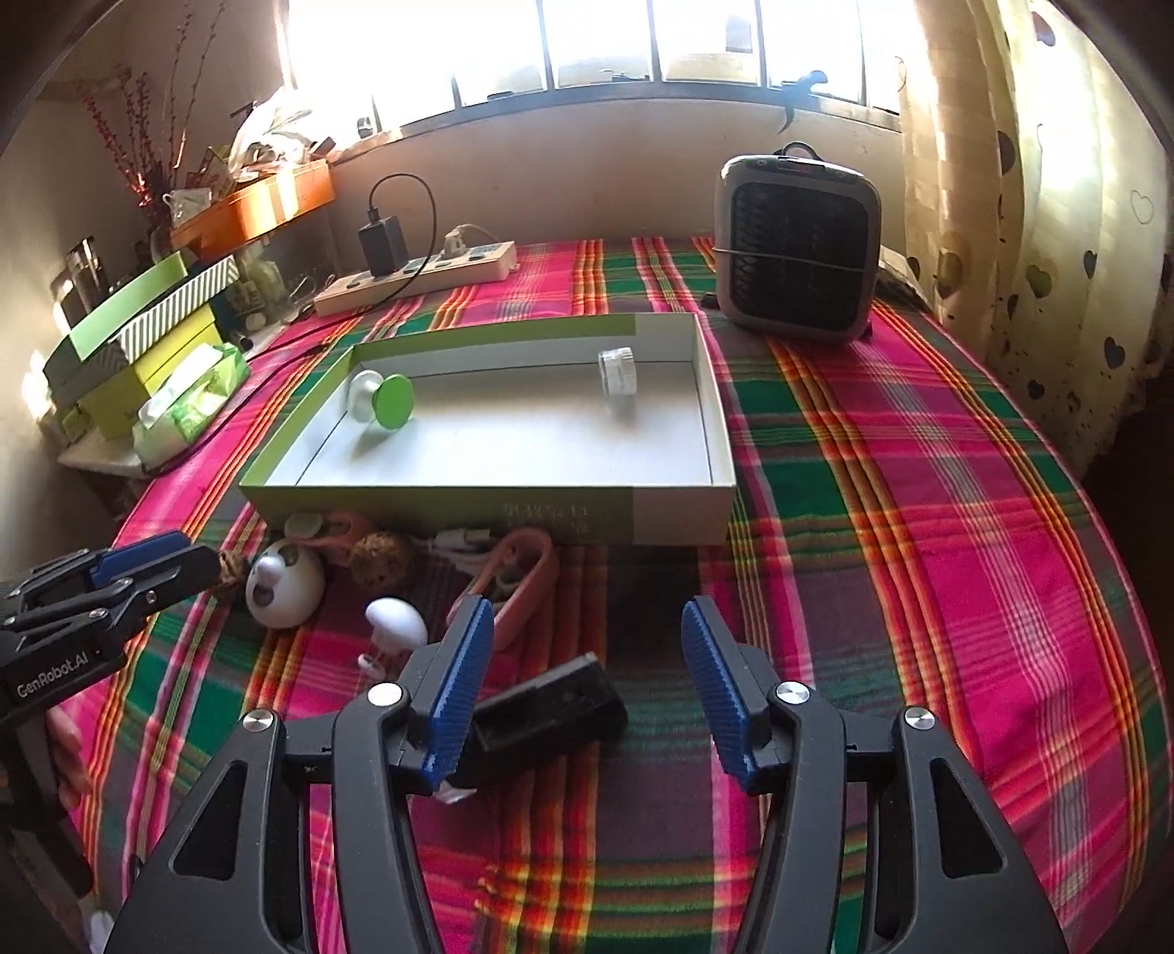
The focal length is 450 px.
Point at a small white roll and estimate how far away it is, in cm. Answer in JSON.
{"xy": [615, 371], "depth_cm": 24.0}
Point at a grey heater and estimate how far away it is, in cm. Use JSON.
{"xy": [795, 250], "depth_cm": 24.1}
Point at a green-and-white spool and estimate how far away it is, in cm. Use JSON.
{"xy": [382, 401], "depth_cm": 24.1}
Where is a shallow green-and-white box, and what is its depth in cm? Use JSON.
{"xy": [660, 514], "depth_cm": 16.7}
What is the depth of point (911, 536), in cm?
16.8
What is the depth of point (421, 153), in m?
0.485
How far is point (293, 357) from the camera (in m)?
0.384
